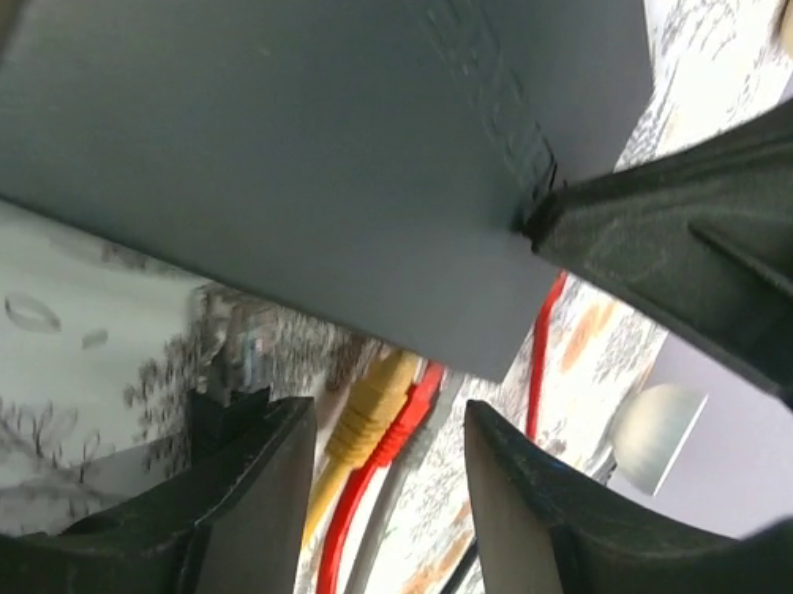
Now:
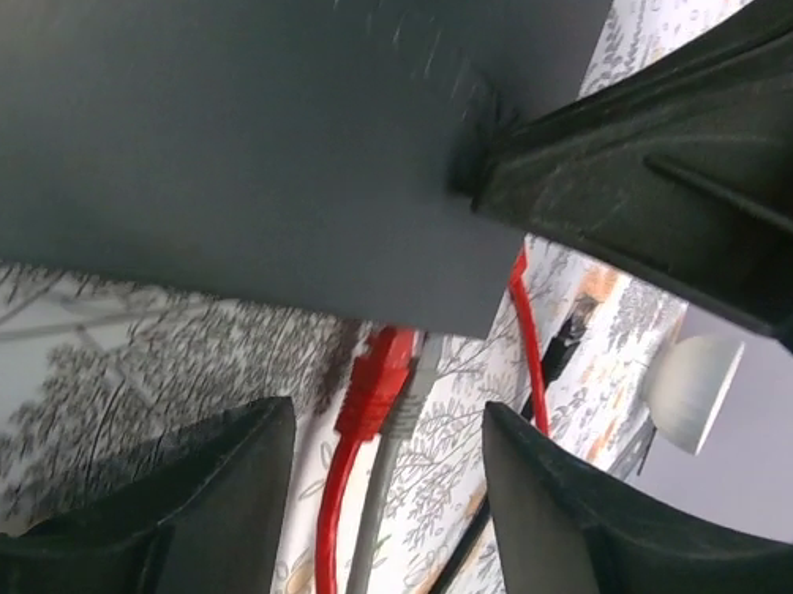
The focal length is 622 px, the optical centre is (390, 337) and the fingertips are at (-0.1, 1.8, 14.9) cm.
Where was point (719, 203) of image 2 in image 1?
[746, 271]
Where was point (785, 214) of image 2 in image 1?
out of view
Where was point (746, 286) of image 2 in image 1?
[757, 347]
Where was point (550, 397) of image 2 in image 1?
[539, 421]
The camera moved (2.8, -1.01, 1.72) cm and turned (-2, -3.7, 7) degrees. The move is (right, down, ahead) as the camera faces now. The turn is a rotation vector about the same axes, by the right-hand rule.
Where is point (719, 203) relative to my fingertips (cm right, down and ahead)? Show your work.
In image 1: (746, 271)
Lens distortion: small
With the camera's turn undone = (746, 271) rotated by (2, 3.7, -7) degrees = (791, 198)
Shift in x = 791 - 719 = 72 px
Pixels from centre = 791 - 390 = 401 px
Depth = (focal length * move right - pixels from centre * move ahead) / shift = (622 * 2.8 - 401 * 1.72) / 72 = (1741.6 - 689.72) / 72 = 1051.88 / 72 = 14.6 cm
Right of the camera = (x - centre x) * depth / focal length = (719 - 390) * 14.6 / 622 = 7.7 cm
Down from the camera = (y - centre y) * depth / focal length = (203 - 337) * 14.6 / 622 = -3.1 cm
From the fingertips = (right, down, depth) - fingertips = (7.7, -3.1, 14.6) - (-0.1, 1.8, 14.9) = (7.8, -4.9, -0.3) cm
Would closing now pinch that exact spot? no
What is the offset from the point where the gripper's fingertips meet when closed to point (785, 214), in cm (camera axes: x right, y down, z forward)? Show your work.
In image 1: out of view, so can't triangulate
Estimated depth ≈ 13.3 cm
Right of the camera ≈ 8.6 cm
Down from the camera ≈ -2.7 cm
From the fingertips = (right, down, depth) - fingertips = (8.6, -2.7, 13.3) - (-0.1, 1.8, 14.9) = (8.7, -4.5, -1.6) cm
Would closing now pinch that exact spot? no
